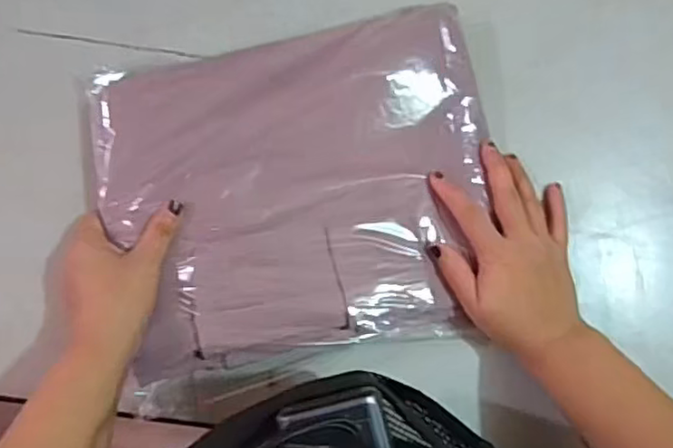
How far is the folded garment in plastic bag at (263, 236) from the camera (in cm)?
48.7
